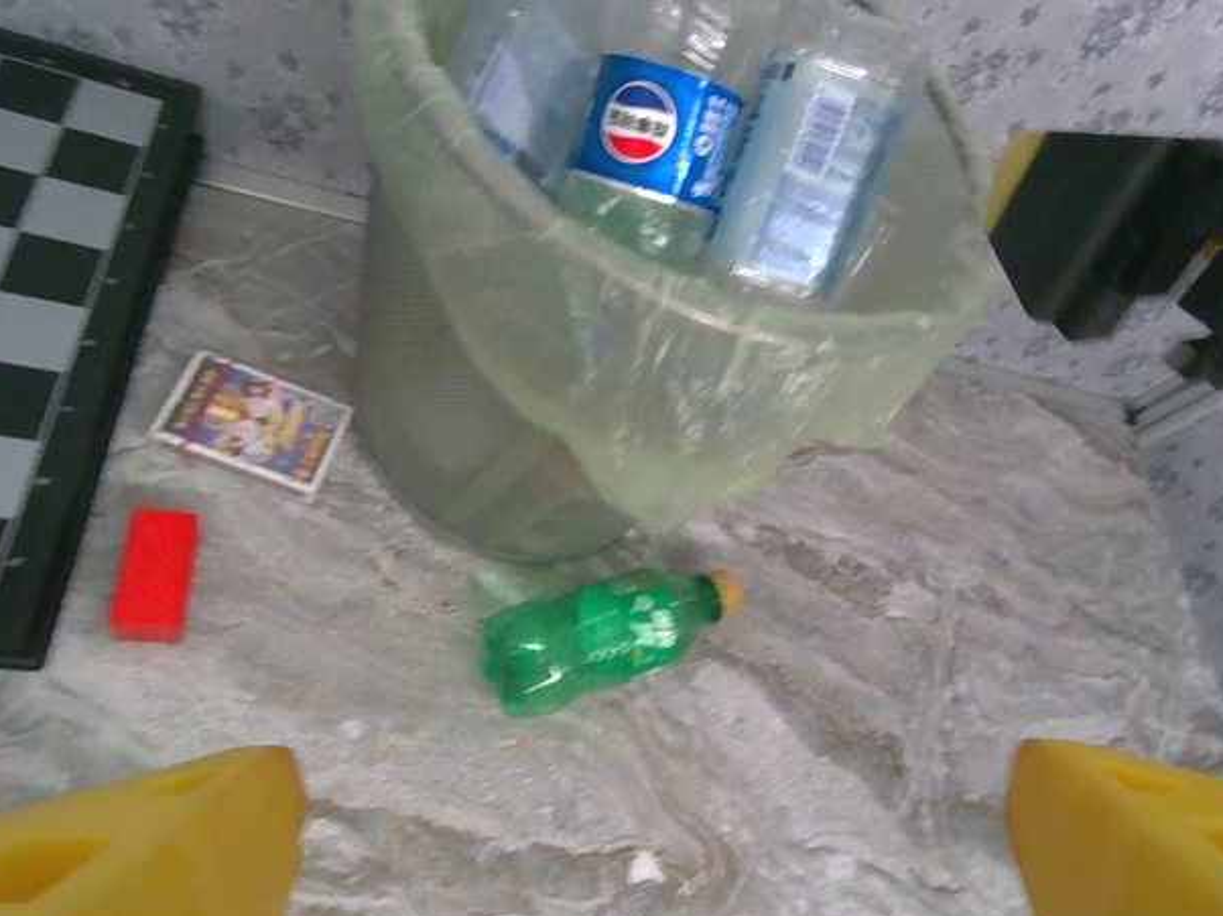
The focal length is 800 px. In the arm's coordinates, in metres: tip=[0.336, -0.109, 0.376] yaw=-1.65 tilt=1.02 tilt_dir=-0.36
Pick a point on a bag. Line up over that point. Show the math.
Bag: pixel (793, 409)
Going straight down, the gripper lands at: (337, 898)
Error right in the image ≈ 0.086 m
Error up in the image ≈ 0.130 m
Image right, in the arm's axes = (cos(yaw), sin(yaw)) = (cos(-1.65), sin(-1.65)) = (-0.079, -0.997)
Image up, in the arm's axes = (-sin(yaw), cos(yaw)) = (0.997, -0.079)
Move = error right * image right + error up * image up = 0.086 * (-0.079, -0.997) + 0.130 * (0.997, -0.079) = (0.123, -0.096) m
New position = tip + move = (0.336, -0.109) + (0.123, -0.096) = (0.459, -0.205) m
Length of the move = sqrt(0.123^2 + (-0.096)^2) = 0.156 m
Lined up already (within 0.02 m)? 0.156 >= 0.02, so no
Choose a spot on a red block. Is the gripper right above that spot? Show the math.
Red block: pixel (153, 573)
Going straight down, the gripper lands at: (337, 898)
Error right in the image ≈ -0.113 m
Error up in the image ≈ 0.134 m
Image right, in the arm's axes = (cos(yaw), sin(yaw)) = (cos(-1.65), sin(-1.65)) = (-0.079, -0.997)
Image up, in the arm's axes = (-sin(yaw), cos(yaw)) = (0.997, -0.079)
Move = error right * image right + error up * image up = -0.113 * (-0.079, -0.997) + 0.134 * (0.997, -0.079) = (0.143, 0.102) m
New position = tip + move = (0.336, -0.109) + (0.143, 0.102) = (0.479, -0.007) m
Length of the move = sqrt(0.143^2 + 0.102^2) = 0.176 m
Lined up (within 0.02 m)? 0.176 >= 0.02, so no
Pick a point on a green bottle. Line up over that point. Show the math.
Green bottle: pixel (600, 640)
Going straight down, the gripper lands at: (337, 898)
Error right in the image ≈ 0.107 m
Error up in the image ≈ 0.125 m
Image right, in the arm's axes = (cos(yaw), sin(yaw)) = (cos(-1.65), sin(-1.65)) = (-0.079, -0.997)
Image up, in the arm's axes = (-sin(yaw), cos(yaw)) = (0.997, -0.079)
Move = error right * image right + error up * image up = 0.107 * (-0.079, -0.997) + 0.125 * (0.997, -0.079) = (0.116, -0.117) m
New position = tip + move = (0.336, -0.109) + (0.116, -0.117) = (0.452, -0.226) m
Length of the move = sqrt(0.116^2 + (-0.117)^2) = 0.165 m
Lined up already (within 0.02 m)? 0.165 >= 0.02, so no
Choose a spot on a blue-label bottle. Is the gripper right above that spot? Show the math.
Blue-label bottle: pixel (647, 133)
Going straight down, the gripper lands at: (337, 898)
Error right in the image ≈ 0.033 m
Error up in the image ≈ 0.229 m
Image right, in the arm's axes = (cos(yaw), sin(yaw)) = (cos(-1.65), sin(-1.65)) = (-0.079, -0.997)
Image up, in the arm's axes = (-sin(yaw), cos(yaw)) = (0.997, -0.079)
Move = error right * image right + error up * image up = 0.033 * (-0.079, -0.997) + 0.229 * (0.997, -0.079) = (0.226, -0.051) m
New position = tip + move = (0.336, -0.109) + (0.226, -0.051) = (0.562, -0.160) m
Length of the move = sqrt(0.226^2 + (-0.051)^2) = 0.232 m
Lined up (within 0.02 m)? 0.232 >= 0.02, so no
